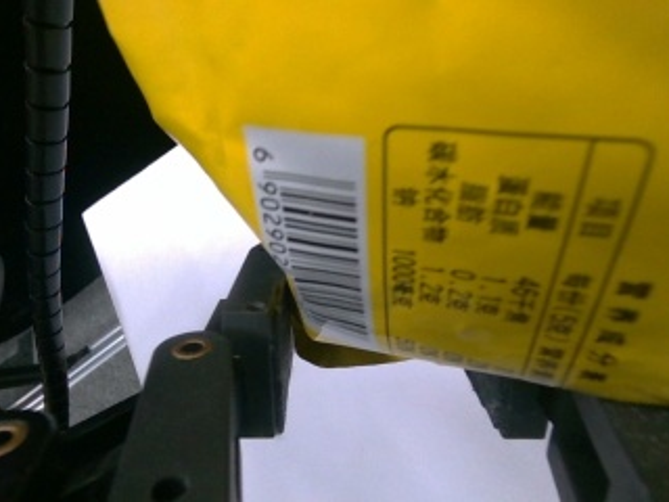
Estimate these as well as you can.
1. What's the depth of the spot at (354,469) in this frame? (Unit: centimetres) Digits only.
19.0
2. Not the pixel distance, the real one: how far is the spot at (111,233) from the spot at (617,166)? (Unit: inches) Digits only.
14.7
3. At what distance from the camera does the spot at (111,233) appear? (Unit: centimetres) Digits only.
35.6
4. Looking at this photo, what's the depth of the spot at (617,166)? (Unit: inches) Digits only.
1.6
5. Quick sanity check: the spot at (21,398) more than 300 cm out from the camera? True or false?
False
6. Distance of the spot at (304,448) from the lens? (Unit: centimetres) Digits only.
20.4
